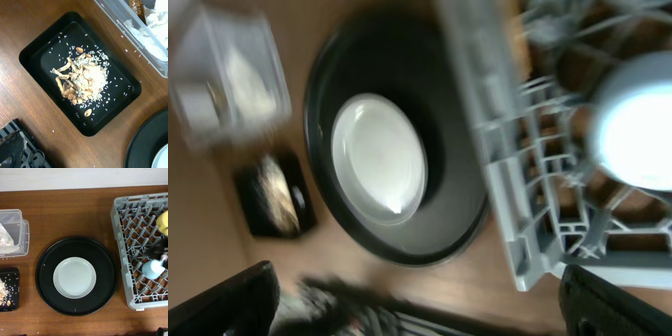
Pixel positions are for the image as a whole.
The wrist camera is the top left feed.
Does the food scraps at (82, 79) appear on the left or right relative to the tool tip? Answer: I'd say left.
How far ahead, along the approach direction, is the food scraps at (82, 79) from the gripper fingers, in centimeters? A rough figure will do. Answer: 30 cm more.
